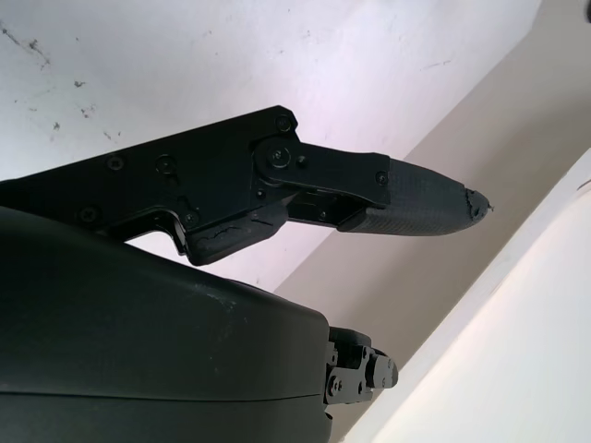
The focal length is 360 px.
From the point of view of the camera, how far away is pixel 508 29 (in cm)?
78.2

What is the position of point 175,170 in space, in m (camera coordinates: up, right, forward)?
(0.011, -0.027, 0.078)

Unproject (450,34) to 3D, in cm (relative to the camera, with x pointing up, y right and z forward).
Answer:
(30.2, 23.6, 57.9)

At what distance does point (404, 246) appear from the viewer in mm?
903

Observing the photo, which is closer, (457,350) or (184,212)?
(184,212)

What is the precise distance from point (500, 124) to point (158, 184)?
106.5cm

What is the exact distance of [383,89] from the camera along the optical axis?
53.2cm

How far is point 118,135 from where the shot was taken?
0.864 ft

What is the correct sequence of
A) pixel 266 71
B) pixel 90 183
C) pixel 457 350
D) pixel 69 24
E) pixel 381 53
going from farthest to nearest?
1. pixel 457 350
2. pixel 381 53
3. pixel 266 71
4. pixel 69 24
5. pixel 90 183

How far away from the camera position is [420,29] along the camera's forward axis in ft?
1.637

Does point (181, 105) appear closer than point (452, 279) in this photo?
Yes

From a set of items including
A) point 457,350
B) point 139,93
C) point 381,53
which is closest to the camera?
point 139,93

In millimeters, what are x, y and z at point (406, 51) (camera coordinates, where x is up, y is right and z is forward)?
(242, 146, 510)

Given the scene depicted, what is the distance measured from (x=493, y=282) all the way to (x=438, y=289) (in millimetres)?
131

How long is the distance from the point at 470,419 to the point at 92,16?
103.9 centimetres

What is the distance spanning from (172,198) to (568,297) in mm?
1089

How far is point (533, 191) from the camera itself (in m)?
0.941

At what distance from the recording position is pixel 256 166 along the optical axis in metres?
0.084

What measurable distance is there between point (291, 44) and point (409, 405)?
2.835 ft

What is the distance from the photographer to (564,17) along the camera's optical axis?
880 millimetres

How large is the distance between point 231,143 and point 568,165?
42.91 inches

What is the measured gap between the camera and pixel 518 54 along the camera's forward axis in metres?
0.901

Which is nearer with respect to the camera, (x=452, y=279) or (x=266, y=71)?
(x=266, y=71)
